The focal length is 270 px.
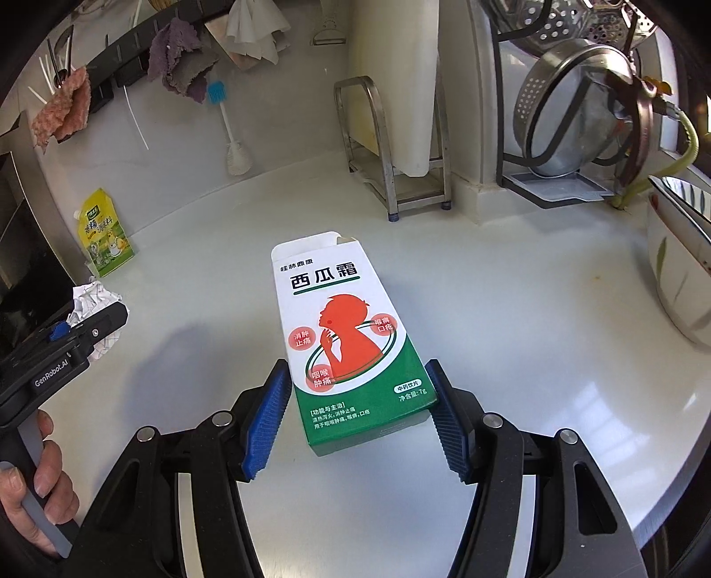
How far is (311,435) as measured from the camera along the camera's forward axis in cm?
8.5

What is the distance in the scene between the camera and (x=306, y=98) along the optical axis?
0.35 metres

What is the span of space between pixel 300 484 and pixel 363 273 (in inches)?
4.91

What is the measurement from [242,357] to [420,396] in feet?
0.53

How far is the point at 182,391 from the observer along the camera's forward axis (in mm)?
188

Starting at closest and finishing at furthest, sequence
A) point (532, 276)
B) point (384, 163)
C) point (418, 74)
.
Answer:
1. point (418, 74)
2. point (532, 276)
3. point (384, 163)

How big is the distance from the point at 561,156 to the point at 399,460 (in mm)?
336

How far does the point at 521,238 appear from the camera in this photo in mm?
250

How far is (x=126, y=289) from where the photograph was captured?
339 millimetres

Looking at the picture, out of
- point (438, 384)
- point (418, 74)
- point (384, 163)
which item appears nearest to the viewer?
point (438, 384)

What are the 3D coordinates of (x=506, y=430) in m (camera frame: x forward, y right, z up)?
(0.068, 0.046, -0.039)

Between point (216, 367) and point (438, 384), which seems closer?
point (438, 384)

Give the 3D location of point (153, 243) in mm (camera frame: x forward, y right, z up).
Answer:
(440, -420, 123)

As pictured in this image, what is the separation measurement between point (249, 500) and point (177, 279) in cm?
30.1

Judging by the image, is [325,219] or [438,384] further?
[325,219]

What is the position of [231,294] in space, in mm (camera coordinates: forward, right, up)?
(265, -131, 9)

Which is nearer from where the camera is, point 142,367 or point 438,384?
point 438,384

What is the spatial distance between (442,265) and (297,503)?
8.67 inches

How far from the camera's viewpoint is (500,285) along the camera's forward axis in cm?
21.0

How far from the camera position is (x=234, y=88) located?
0.31 m

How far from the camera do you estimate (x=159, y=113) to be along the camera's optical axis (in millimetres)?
291

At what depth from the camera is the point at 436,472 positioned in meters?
0.12

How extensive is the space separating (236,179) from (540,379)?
520 mm
